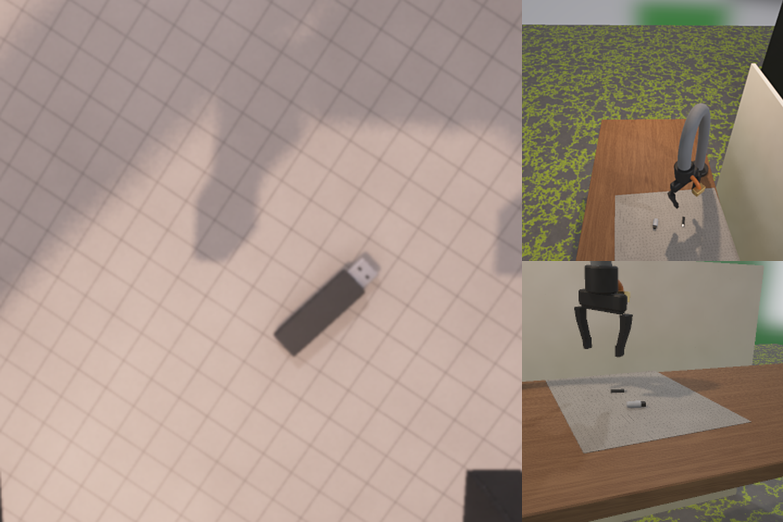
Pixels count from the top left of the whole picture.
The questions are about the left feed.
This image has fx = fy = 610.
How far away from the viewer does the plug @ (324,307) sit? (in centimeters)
The plug @ (324,307) sits about 20 centimeters away.
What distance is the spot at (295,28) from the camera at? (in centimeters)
Looks like 20 centimeters.
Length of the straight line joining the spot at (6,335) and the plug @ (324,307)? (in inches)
My estimate is 4 inches.
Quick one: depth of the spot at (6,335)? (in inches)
It's 8 inches away.
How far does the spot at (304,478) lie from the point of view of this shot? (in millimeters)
Close to 212 millimeters.
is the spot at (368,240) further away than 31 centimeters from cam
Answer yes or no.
no
